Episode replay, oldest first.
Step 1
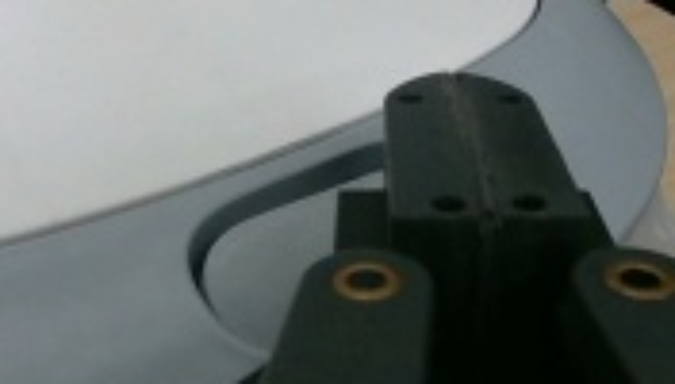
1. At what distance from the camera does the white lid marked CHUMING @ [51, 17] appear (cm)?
The depth is 13.2 centimetres.
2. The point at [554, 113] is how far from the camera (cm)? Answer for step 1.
Maybe 11.6 centimetres.
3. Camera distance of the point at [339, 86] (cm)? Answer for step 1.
About 11.2 centimetres.
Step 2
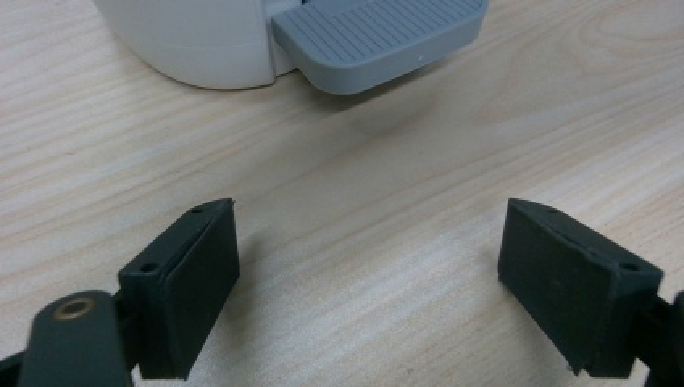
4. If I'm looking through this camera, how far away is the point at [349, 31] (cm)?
Approximately 11.1 centimetres.
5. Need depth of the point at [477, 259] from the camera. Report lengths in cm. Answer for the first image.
Its depth is about 7.9 centimetres.
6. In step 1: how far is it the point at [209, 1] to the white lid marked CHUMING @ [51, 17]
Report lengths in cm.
Roughly 2.5 centimetres in a straight line.
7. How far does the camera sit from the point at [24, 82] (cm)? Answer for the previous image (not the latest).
Somewhere near 12.1 centimetres.
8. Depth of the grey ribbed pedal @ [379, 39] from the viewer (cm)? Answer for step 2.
That's 10.9 centimetres.
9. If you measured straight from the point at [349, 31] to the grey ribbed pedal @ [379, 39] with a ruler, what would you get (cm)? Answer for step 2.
Somewhere around 1.0 centimetres.
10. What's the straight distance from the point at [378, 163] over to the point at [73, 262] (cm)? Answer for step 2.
Just about 10.1 centimetres.
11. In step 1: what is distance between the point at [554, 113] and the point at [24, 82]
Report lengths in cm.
Around 7.6 centimetres.
